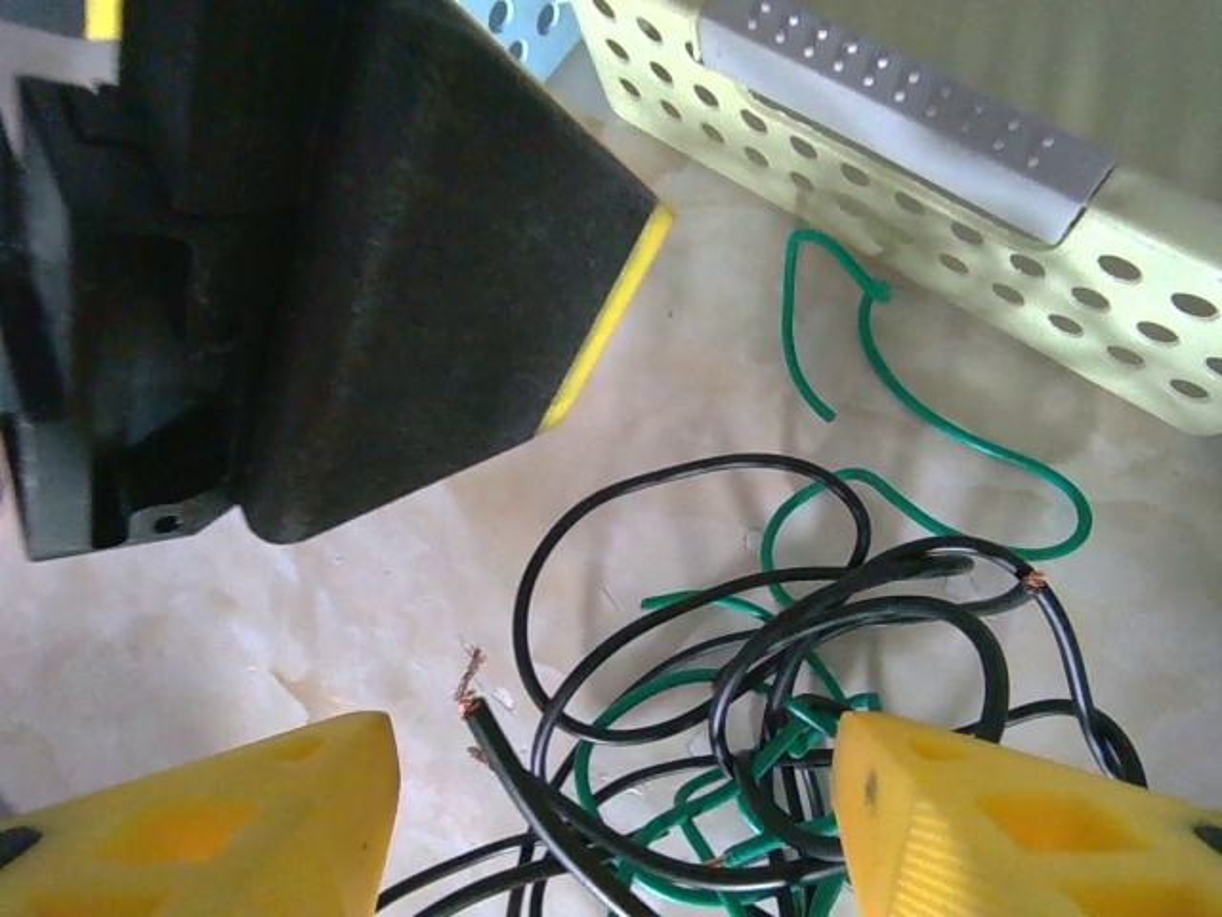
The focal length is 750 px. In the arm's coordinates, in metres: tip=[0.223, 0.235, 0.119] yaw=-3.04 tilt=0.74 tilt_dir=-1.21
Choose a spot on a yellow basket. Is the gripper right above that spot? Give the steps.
Yellow basket: pixel (1117, 300)
Going straight down, the gripper lands at: (703, 708)
Error right in the image ≈ 0.094 m
Error up in the image ≈ 0.082 m
Image right, in the arm's axes = (cos(yaw), sin(yaw)) = (cos(-3.04), sin(-3.04)) = (-0.995, -0.101)
Image up, in the arm's axes = (-sin(yaw), cos(yaw)) = (0.101, -0.995)
Move = error right · image right + error up · image up = 0.094 · (-0.995, -0.101) + 0.082 · (0.101, -0.995) = (-0.085, -0.091) m
Target = tip + move = (0.223, 0.235) + (-0.085, -0.091) = (0.138, 0.144) m
Length of the move = √((-0.085)² + (-0.091)²) = 0.125 m
Lined up (within 0.02 m)? 0.125 ≥ 0.02, so no
